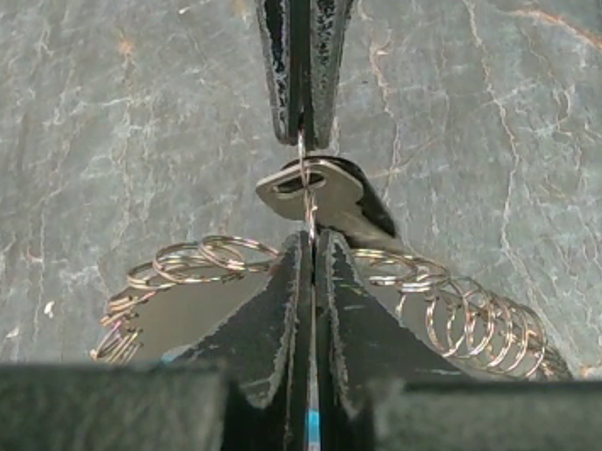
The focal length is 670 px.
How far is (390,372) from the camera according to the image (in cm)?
7.9

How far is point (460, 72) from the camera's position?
17.04 inches

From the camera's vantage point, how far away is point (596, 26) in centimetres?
42.2

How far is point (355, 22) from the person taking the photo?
48.4 cm

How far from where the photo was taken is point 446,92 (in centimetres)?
42.8

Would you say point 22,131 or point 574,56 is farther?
point 22,131

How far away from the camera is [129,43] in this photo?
1.782 ft

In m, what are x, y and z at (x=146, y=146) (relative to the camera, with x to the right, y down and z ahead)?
(-0.110, -0.057, 0.475)

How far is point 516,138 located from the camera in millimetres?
395

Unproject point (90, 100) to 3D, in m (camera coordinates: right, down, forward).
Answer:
(-0.164, -0.098, 0.518)

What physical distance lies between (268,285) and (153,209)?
0.340 m

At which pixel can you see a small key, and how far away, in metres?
[323, 202], 0.166 metres

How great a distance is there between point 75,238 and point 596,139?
1.098ft

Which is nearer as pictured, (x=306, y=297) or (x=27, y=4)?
(x=306, y=297)

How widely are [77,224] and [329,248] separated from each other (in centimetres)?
35.2

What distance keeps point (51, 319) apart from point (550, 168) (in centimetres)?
31.4

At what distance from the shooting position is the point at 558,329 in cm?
33.2

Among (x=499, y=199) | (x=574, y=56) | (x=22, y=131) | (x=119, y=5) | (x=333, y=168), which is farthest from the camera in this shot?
(x=119, y=5)
